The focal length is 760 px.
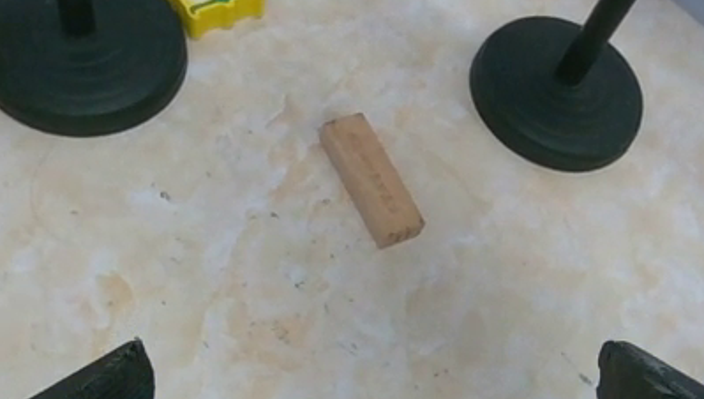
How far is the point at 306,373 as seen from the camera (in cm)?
36.0

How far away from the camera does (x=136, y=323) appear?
357 millimetres

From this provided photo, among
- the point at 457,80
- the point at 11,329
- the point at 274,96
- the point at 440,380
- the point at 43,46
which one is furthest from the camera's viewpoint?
the point at 457,80

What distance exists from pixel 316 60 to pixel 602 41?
0.164 metres

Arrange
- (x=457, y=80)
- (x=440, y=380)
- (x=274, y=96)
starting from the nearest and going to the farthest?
(x=440, y=380) → (x=274, y=96) → (x=457, y=80)

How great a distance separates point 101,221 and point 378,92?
0.574 feet

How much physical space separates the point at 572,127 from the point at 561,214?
5.3 cm

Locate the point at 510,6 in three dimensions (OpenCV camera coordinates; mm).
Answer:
(106, -128, 516)

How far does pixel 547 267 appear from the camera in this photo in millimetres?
416

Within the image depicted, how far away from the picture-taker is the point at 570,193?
17.55 inches

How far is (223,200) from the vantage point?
40.0 cm

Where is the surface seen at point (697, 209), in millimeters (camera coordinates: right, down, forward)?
(211, 6, 457)

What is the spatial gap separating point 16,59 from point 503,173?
0.881 feet

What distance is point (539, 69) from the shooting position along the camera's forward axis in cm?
46.5

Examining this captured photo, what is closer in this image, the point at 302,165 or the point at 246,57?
the point at 302,165

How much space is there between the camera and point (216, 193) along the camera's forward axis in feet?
1.316

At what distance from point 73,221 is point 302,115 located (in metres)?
0.137

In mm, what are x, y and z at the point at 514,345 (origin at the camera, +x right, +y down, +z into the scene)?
(84, 76, 388)

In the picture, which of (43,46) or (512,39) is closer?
(43,46)

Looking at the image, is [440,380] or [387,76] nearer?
[440,380]

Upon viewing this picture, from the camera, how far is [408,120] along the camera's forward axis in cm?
44.9

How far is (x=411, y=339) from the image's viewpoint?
37.9cm

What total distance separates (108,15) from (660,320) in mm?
344
